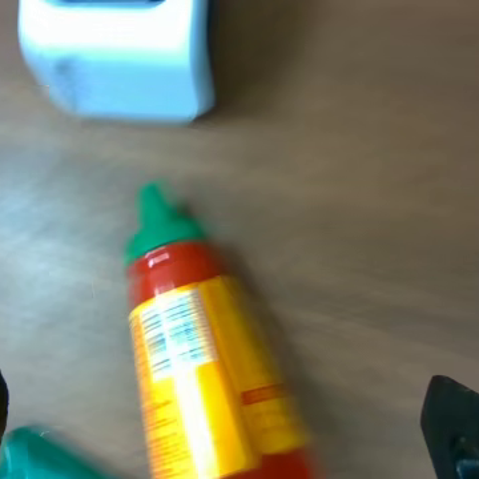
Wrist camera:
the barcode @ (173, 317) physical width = 2.6 cm
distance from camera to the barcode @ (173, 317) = 18.4 cm
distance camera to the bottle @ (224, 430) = 16.7 cm
